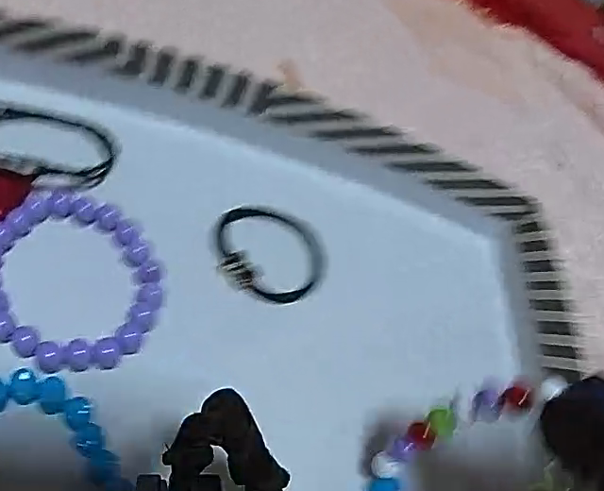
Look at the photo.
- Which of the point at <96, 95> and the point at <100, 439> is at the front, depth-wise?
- the point at <100, 439>
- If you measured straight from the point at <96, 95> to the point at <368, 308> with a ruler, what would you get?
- about 14.8 centimeters
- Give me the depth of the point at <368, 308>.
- about 23.7 centimeters
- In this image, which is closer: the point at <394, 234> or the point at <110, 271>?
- the point at <110, 271>
